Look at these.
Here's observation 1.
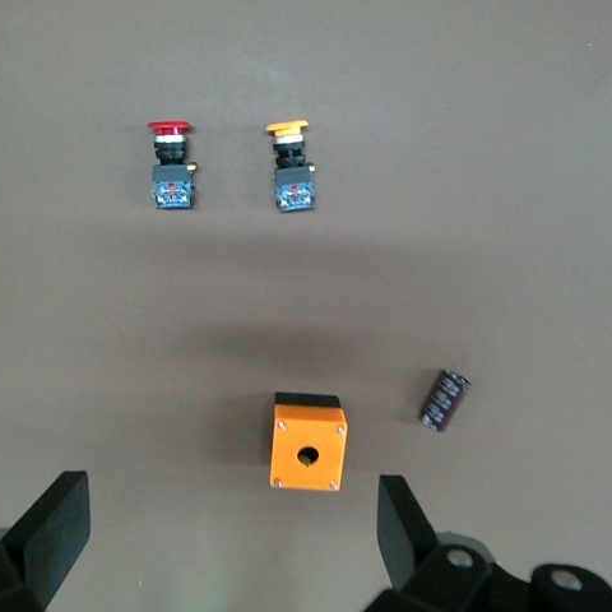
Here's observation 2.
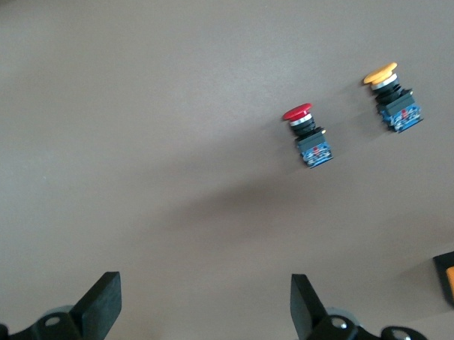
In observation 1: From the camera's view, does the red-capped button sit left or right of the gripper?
left
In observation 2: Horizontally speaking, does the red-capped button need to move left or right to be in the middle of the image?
left
